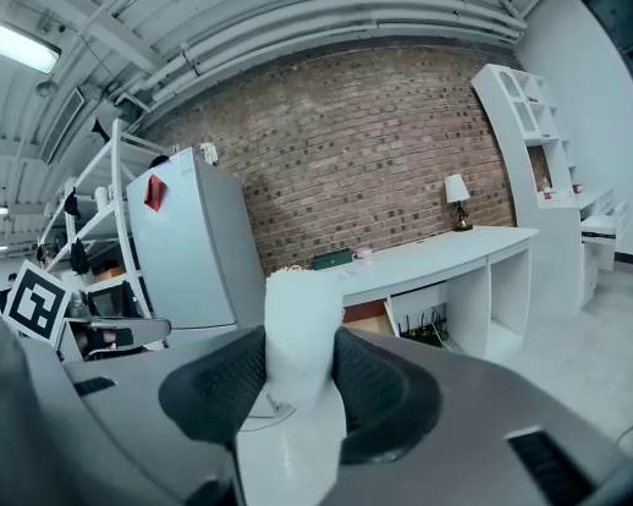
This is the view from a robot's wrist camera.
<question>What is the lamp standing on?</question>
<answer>A long desk</answer>
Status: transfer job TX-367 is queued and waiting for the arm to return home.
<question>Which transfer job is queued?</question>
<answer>TX-367</answer>
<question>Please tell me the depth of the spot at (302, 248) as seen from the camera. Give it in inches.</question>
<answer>54.8</answer>
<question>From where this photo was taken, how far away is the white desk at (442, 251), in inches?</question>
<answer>36.9</answer>
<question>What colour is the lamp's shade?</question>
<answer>White</answer>
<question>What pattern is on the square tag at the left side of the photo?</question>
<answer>A blocky black-and-white marker pattern</answer>
